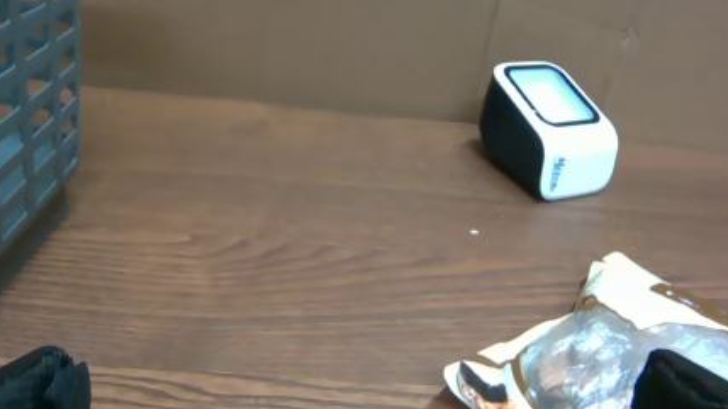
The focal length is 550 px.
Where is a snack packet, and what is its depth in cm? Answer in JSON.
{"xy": [547, 384], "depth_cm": 28.4}
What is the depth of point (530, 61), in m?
0.536
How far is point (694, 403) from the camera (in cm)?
7.8
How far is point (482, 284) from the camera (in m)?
0.386
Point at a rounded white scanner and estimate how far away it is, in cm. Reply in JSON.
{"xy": [547, 131], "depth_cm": 47.3}
